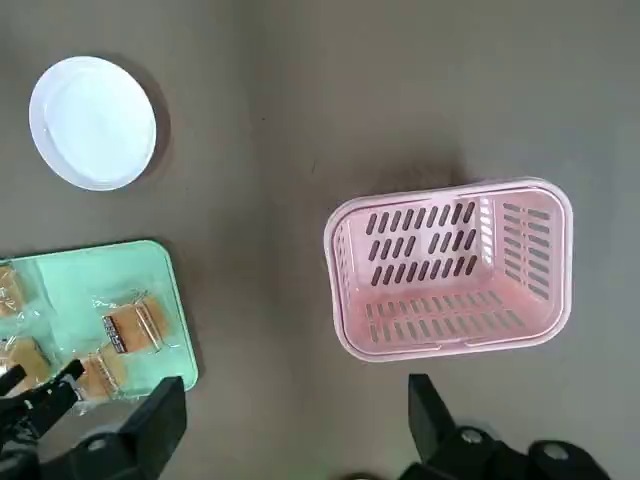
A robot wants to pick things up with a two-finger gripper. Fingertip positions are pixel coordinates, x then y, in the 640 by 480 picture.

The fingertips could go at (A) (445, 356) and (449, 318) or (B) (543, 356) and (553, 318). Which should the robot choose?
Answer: A

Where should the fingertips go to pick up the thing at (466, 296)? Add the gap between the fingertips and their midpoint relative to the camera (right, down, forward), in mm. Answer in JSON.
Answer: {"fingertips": [[438, 177], [439, 205]], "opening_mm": 34, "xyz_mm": [139, -59, 456]}

